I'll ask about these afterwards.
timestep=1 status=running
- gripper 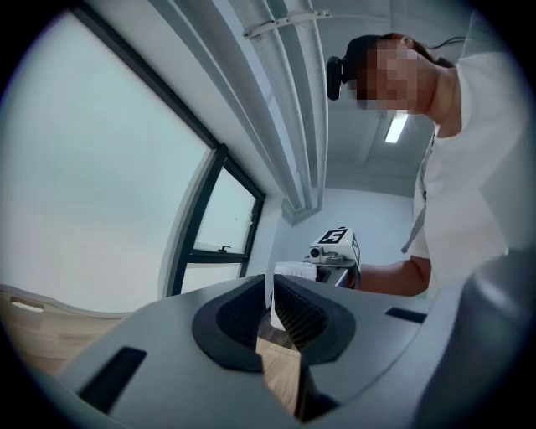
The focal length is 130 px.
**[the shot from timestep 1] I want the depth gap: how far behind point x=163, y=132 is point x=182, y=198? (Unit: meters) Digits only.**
0.222

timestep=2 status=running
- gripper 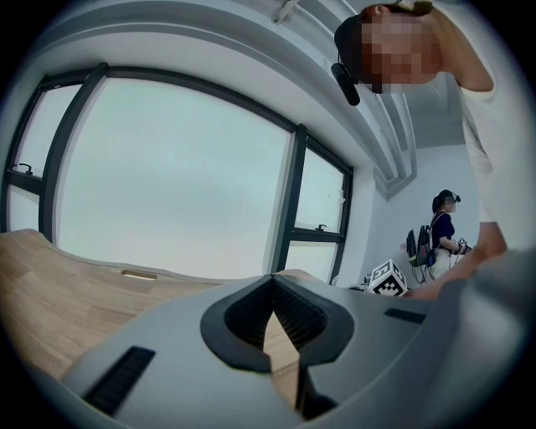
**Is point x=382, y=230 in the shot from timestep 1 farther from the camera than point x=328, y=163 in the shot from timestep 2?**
yes

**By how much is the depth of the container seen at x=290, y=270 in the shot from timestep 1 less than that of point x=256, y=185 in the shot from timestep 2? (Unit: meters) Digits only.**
0.719

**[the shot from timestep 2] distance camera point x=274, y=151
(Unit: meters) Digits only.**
0.925

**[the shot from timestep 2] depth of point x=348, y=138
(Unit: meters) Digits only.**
0.922

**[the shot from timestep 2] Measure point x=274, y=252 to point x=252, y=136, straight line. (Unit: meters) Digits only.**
0.856

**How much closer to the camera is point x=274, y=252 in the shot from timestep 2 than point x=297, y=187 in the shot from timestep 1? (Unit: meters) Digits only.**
0.942

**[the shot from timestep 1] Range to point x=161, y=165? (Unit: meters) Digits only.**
0.606

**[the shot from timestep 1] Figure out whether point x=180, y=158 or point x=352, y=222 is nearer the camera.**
point x=180, y=158

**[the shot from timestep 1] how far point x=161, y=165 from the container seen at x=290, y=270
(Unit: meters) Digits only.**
0.899

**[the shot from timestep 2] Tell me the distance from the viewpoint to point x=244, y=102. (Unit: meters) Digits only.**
0.713

